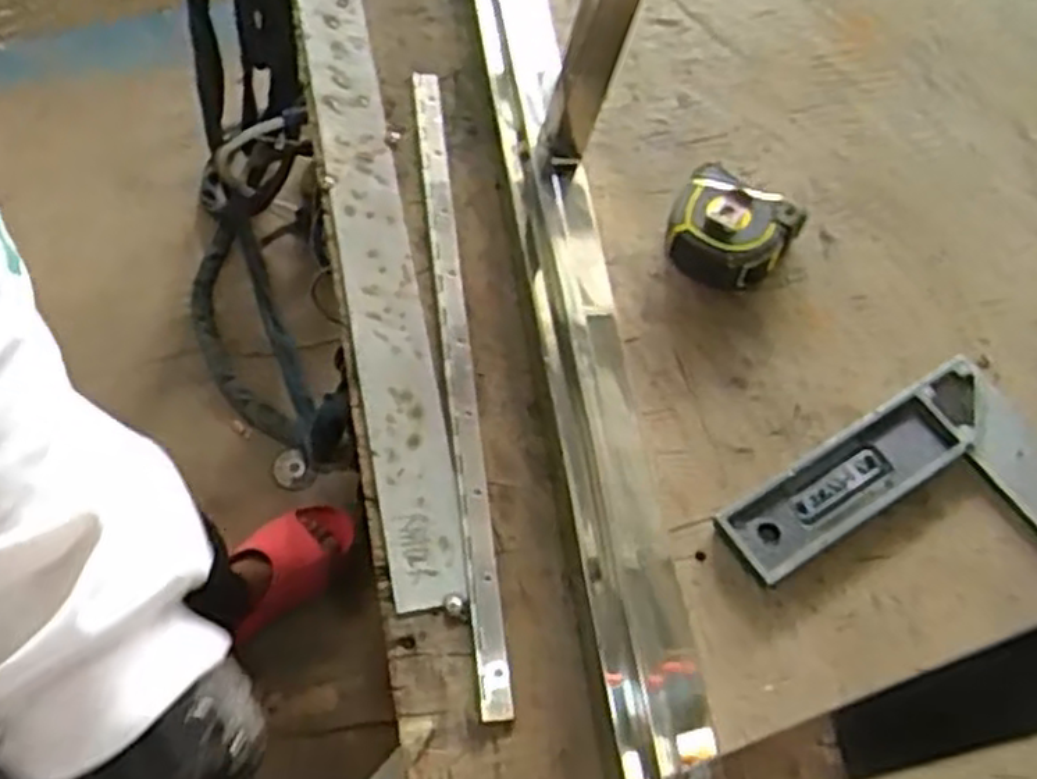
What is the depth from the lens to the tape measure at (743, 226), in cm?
61.5
